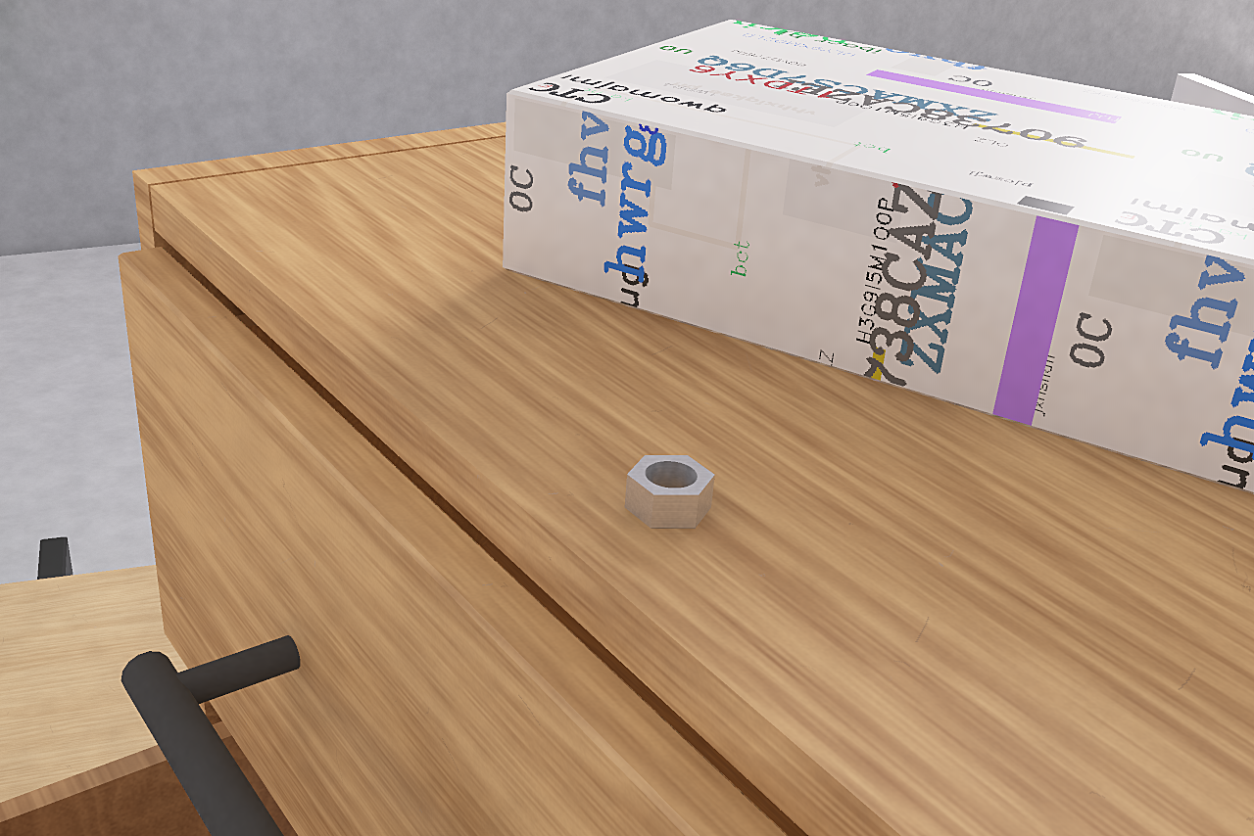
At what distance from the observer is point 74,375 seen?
297.7 centimetres

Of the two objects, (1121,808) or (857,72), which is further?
(857,72)

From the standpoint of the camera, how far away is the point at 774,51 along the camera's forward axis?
1.127 feet

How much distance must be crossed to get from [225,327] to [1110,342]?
19.3cm

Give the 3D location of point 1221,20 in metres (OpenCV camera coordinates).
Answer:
(2.290, -1.535, 5.130)

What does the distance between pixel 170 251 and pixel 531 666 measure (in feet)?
0.67

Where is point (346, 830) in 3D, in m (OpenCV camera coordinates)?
(-0.064, 0.094, 0.302)

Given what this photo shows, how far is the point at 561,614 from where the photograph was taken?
422mm

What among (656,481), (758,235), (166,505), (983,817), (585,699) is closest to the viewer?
(983,817)

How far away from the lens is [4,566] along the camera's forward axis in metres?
2.33

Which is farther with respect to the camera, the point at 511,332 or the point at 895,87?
the point at 895,87

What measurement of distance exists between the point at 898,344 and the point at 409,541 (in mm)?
105

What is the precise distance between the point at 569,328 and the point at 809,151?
63 millimetres

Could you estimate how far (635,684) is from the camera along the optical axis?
15.52 inches

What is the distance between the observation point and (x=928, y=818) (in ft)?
0.54

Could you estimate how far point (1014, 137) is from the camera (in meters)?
0.29

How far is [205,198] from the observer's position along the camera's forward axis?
1.126 feet
